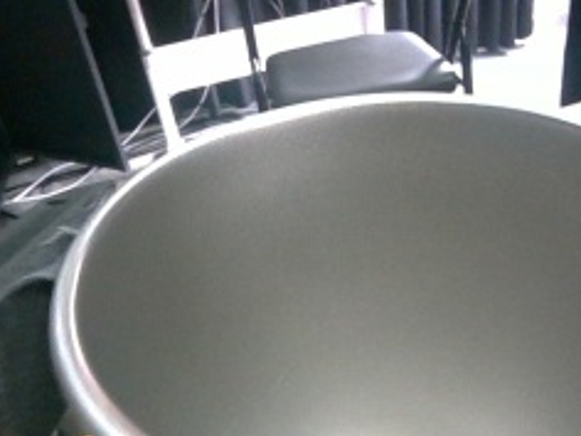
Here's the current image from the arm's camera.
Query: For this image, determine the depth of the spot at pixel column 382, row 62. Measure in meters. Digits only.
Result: 1.088
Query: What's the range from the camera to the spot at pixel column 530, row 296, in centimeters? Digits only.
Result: 9.6
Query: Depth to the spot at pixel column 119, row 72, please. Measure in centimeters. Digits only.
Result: 168.7
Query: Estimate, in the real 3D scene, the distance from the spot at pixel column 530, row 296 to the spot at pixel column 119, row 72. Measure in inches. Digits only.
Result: 69.3
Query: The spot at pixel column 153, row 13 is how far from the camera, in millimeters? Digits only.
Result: 1790
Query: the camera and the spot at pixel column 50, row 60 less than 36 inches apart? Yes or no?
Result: no
